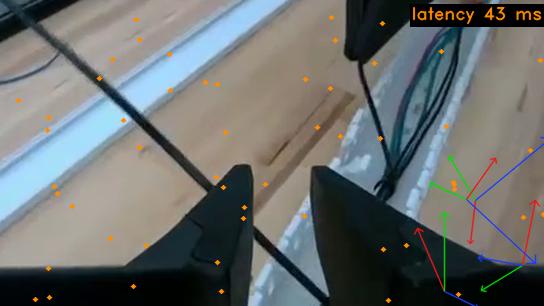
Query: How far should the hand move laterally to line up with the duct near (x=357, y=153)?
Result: Right by 6.6 centimetres.
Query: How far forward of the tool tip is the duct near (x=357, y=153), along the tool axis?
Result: 16.4 centimetres.
